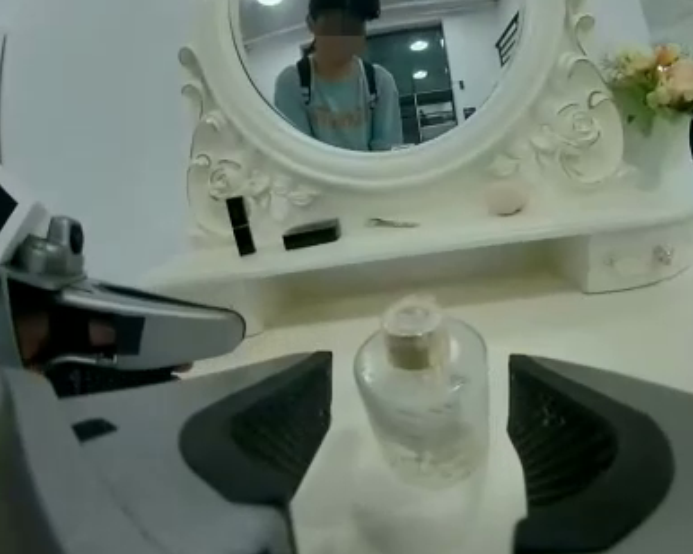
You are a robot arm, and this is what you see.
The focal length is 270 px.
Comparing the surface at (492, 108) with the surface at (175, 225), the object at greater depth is the surface at (175, 225).
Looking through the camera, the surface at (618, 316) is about 7.0 inches away.
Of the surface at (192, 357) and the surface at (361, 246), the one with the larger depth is the surface at (361, 246).
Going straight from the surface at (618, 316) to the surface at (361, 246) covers 10.4 inches.
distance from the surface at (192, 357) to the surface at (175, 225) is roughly 14.9 inches
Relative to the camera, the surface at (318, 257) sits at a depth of 10.9 inches.
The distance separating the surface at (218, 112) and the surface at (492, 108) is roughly 14.9 inches.
